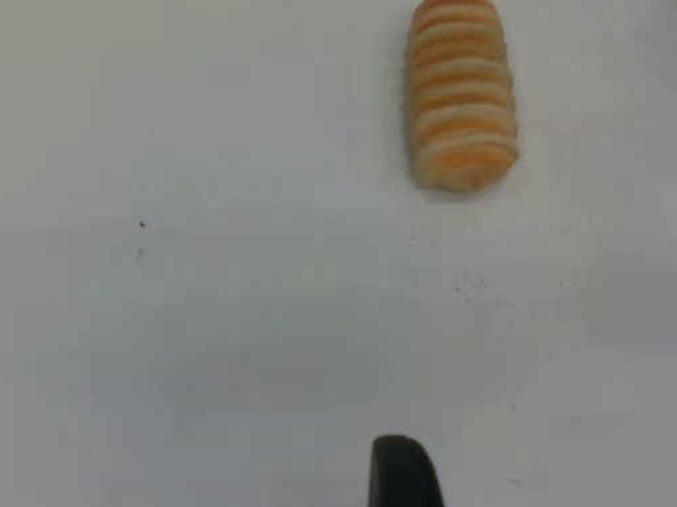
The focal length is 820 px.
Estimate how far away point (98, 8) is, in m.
0.58
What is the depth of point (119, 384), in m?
0.45
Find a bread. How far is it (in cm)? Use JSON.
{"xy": [461, 124], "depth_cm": 48.4}
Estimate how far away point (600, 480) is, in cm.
42.2
